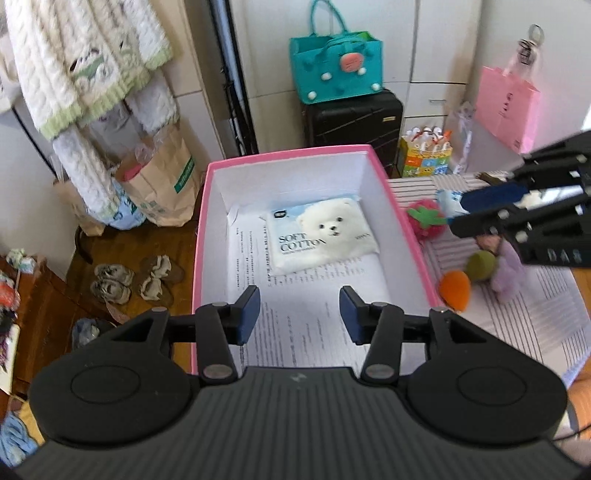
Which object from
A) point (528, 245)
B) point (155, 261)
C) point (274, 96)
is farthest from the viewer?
point (155, 261)

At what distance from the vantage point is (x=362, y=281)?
0.321 meters

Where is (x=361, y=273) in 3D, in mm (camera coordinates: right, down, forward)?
(78, 55, 328)

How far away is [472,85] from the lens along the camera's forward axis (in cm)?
94.4

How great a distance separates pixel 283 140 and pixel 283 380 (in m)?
1.129

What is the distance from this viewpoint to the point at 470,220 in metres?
0.150

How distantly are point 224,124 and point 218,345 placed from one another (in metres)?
1.284

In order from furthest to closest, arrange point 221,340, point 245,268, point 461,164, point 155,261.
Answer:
point 461,164 > point 155,261 > point 245,268 > point 221,340

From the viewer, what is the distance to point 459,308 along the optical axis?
10.93 inches

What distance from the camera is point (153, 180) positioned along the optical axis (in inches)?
33.39

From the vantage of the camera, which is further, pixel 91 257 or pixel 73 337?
pixel 91 257

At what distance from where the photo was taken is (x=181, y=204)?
0.988 m

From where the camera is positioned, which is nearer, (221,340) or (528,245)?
(221,340)

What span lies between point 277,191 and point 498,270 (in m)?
0.309

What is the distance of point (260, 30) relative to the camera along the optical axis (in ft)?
2.390

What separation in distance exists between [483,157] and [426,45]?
548 millimetres

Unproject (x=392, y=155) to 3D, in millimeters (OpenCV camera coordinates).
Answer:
(366, -280, 990)

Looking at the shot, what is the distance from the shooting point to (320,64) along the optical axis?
706mm

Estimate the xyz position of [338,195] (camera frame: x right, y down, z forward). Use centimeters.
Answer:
(5.6, -4.4, 37.3)

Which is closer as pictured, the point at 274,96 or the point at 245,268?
the point at 245,268

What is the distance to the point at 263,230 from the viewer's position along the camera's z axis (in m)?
0.377

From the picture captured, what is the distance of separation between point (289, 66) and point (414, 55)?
506 millimetres

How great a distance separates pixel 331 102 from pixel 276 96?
0.773ft
